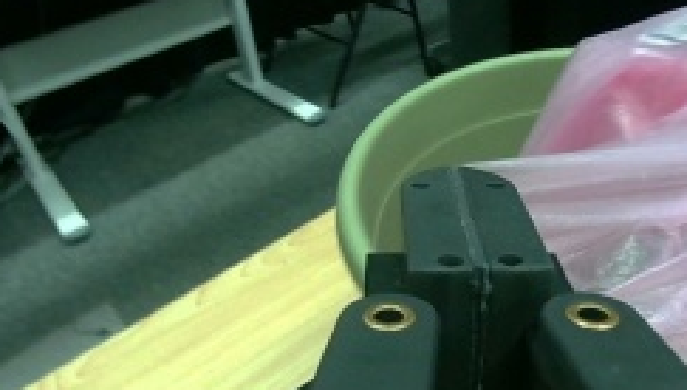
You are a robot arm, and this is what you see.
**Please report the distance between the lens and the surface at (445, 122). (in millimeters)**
Its depth is about 300 mm.

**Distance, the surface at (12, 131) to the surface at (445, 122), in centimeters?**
That's roughly 175.3 cm.

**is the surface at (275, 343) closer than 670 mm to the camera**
yes

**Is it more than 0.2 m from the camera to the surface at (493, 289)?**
no

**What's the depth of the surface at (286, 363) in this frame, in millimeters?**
Looks like 418 mm.

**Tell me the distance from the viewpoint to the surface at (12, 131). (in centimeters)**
It's 176.7 cm away.

